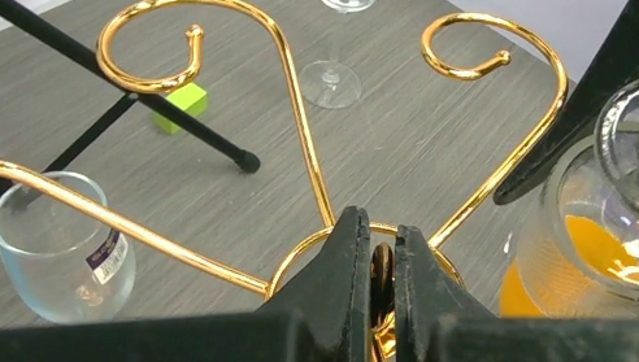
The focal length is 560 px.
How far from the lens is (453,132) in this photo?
625 mm

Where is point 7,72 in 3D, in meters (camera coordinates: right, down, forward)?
(-0.311, -0.111, 0.609)

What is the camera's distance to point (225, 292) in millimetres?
494

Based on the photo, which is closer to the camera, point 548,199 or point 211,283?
point 548,199

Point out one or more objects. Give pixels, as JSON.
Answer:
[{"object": "gold wire rack", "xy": [301, 116]}]

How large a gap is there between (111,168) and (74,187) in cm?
27.1

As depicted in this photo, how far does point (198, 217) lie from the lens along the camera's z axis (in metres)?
0.533

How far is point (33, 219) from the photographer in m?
0.290

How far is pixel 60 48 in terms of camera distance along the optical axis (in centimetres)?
38.5

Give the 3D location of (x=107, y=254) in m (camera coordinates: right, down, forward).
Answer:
(-0.102, 0.036, 0.290)

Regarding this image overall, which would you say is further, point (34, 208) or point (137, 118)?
point (137, 118)

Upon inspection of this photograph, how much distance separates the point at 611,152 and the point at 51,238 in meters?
0.254

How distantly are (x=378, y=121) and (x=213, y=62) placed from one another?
0.643 ft

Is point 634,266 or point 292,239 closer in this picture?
point 634,266

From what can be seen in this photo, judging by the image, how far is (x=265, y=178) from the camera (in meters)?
0.564

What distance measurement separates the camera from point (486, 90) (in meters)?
0.672

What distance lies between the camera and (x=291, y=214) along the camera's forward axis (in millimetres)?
543

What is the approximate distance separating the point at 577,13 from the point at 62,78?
61.5 cm
